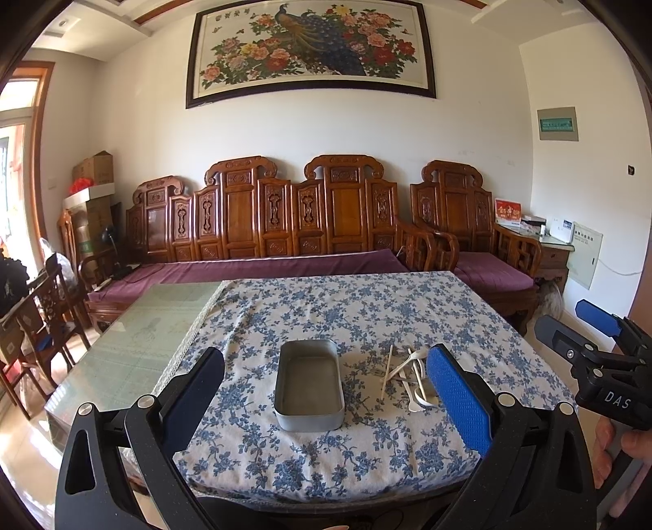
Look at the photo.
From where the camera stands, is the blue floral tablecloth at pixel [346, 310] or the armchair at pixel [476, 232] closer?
the blue floral tablecloth
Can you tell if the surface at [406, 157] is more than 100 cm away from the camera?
yes
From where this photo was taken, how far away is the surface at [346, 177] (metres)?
1.561 m
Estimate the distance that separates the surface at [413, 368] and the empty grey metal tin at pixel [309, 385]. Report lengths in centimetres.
23.7 cm
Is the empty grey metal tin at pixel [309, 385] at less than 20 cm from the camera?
no
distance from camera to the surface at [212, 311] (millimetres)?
778 mm
